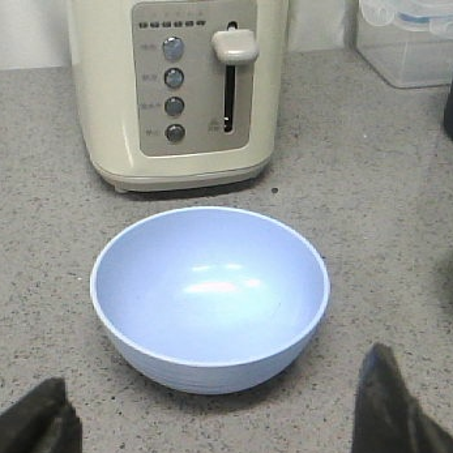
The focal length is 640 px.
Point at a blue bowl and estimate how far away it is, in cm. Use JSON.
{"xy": [212, 294], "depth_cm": 41.0}
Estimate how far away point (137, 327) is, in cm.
38.3
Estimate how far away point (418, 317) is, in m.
0.418
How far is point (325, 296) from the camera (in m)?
0.345
